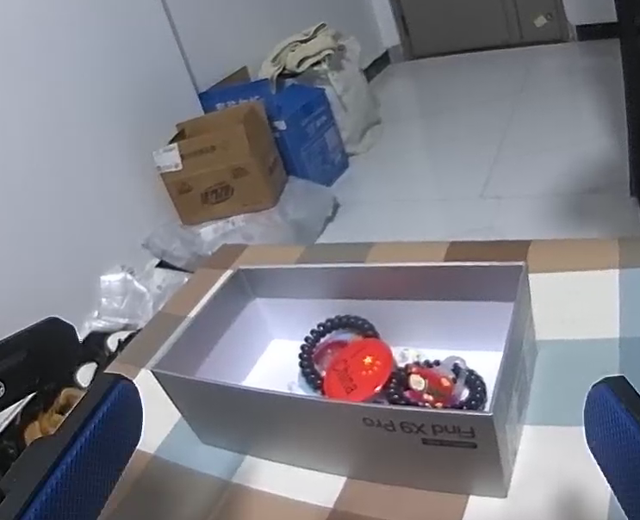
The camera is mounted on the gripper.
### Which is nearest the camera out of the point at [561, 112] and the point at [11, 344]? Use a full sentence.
For the point at [561, 112] versus the point at [11, 344], closer to the camera is the point at [11, 344].

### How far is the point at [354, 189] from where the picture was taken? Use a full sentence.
The estimated depth of the point at [354, 189] from the camera is 5 ft.

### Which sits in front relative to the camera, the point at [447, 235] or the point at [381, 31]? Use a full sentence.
Of the point at [447, 235] and the point at [381, 31], the lower depth value goes to the point at [447, 235].

